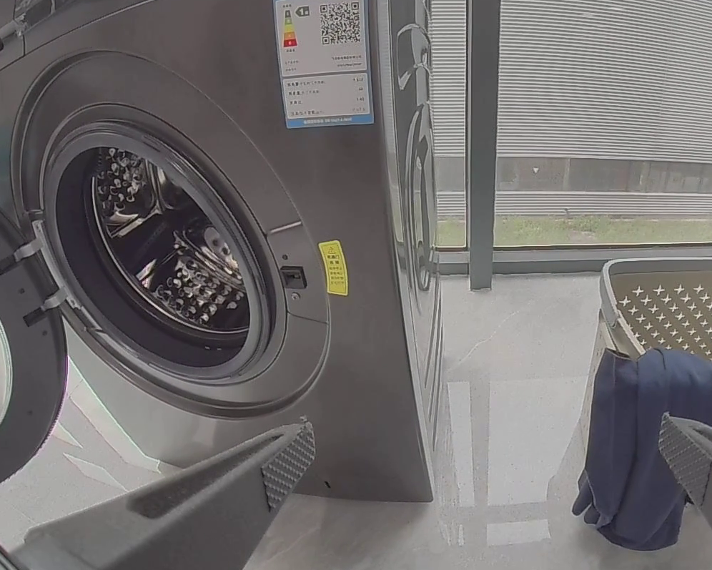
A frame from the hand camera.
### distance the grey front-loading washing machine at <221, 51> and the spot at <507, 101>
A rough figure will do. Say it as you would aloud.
Eighty-eight centimetres.

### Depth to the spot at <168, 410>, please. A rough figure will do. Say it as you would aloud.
Fifty-eight centimetres.

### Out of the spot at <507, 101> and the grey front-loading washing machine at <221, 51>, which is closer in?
The grey front-loading washing machine at <221, 51>.

